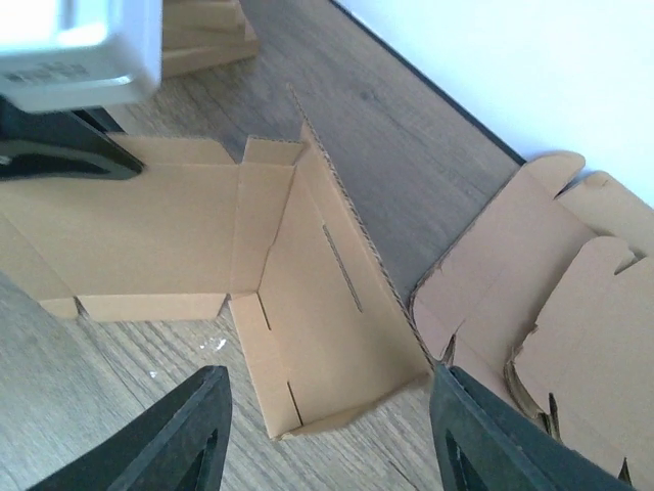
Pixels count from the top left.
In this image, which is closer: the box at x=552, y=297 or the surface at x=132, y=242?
the surface at x=132, y=242
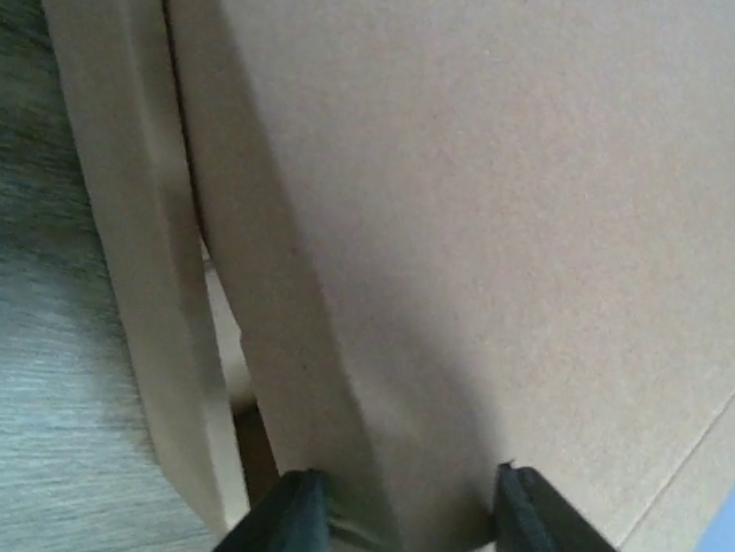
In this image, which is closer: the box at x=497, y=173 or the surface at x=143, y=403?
the box at x=497, y=173
